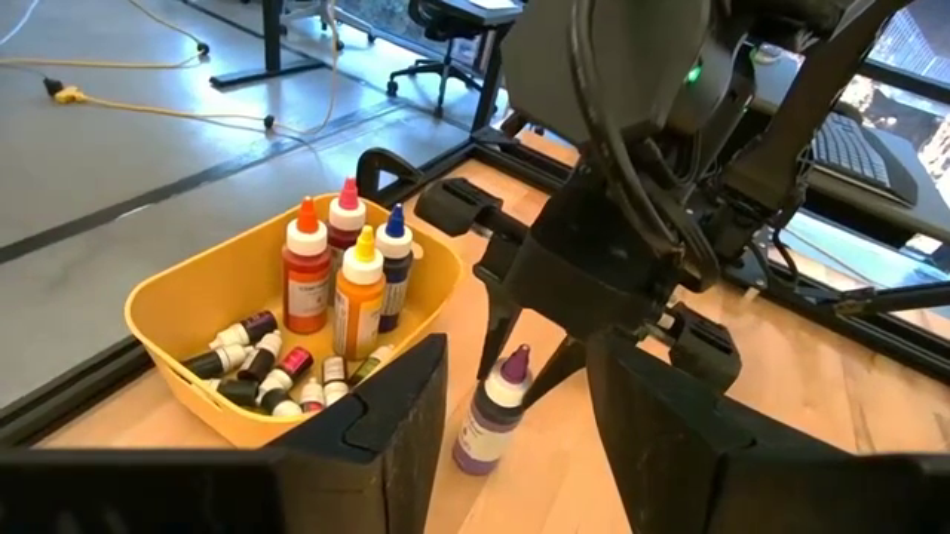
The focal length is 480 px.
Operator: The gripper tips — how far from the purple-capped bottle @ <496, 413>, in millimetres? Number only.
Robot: 195
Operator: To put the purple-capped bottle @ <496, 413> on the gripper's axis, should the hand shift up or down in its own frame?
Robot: down
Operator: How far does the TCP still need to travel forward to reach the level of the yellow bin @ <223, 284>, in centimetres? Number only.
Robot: 22.7
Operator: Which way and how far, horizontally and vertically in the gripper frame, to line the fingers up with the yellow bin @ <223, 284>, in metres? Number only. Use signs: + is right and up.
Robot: -0.198, -0.072
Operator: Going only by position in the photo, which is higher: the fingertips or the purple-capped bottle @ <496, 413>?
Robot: the fingertips
